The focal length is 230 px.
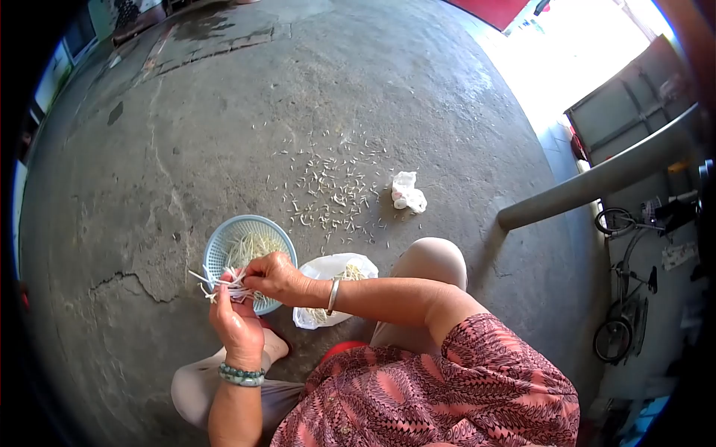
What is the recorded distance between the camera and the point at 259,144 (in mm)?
802

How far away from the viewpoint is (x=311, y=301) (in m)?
0.309

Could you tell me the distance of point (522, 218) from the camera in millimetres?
907

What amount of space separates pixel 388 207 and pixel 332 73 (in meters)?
0.766

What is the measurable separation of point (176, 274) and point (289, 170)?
0.597 meters

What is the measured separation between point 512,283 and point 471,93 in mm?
1239

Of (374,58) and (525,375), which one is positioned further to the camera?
(374,58)

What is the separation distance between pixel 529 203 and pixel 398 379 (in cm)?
94.4

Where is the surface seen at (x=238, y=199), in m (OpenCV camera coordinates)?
(-0.453, -0.070, 0.727)

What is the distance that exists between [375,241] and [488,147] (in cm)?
92.3

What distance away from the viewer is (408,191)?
847mm

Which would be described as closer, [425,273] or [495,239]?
[425,273]

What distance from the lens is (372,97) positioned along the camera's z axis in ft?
3.330

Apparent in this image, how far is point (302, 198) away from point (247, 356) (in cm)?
60.1

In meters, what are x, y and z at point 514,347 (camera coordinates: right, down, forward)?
(0.166, 0.143, 0.184)

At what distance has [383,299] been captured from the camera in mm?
309

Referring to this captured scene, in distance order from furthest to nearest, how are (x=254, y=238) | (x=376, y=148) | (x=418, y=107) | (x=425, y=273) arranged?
(x=418, y=107), (x=376, y=148), (x=254, y=238), (x=425, y=273)

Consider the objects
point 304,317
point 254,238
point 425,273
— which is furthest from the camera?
point 254,238

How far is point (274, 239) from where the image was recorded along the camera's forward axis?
68.5cm

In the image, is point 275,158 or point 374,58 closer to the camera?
point 275,158

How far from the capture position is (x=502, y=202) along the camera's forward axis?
106.1cm

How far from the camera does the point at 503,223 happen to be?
38.68 inches

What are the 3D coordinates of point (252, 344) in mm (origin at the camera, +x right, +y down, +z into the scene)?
(-161, 179, 262)
